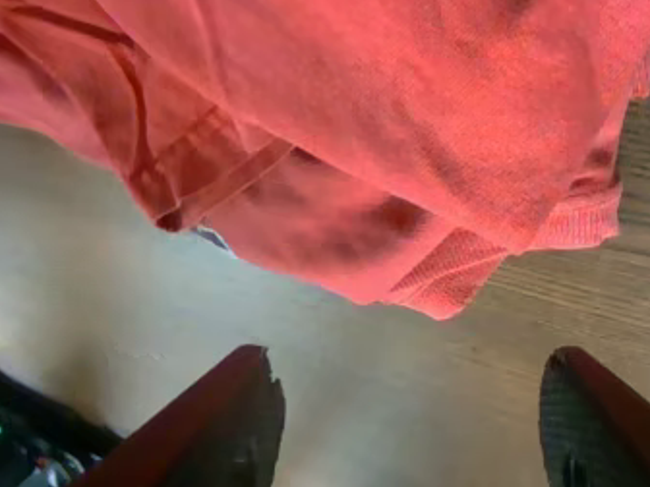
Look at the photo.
[request] What is the distance between the camera and point [457, 234]? Report lengths in meters. Digits only.
[reply] 0.171
[request] For this photo, is point [126, 304] or point [258, 4] closer to the camera?
[reply] point [258, 4]
[request] Calculate the distance from point [126, 304] to point [60, 53]. Report lengths in meters. Digits only.
[reply] 0.205
[request] If I'm looking through this camera, how far away is point [60, 53]? Report lengths in meters. Digits only.
[reply] 0.224
[request] Find the distance between point [0, 101] and the camera. Report lengths in meters. Digits only.
[reply] 0.281
